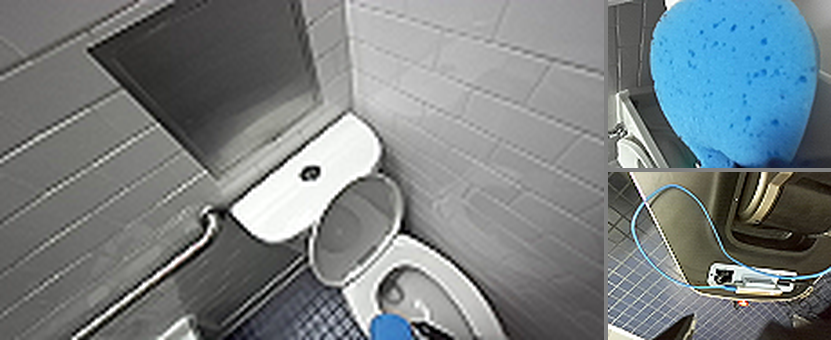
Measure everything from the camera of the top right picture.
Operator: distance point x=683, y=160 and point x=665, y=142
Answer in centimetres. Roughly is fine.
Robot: 11 cm
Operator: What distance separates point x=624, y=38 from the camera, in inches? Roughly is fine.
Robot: 23 in
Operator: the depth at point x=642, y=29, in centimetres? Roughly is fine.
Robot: 59 cm
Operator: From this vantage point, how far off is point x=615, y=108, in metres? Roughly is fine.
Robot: 0.78 m
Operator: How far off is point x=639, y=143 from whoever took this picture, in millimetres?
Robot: 620 mm
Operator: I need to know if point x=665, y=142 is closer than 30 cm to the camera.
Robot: nope
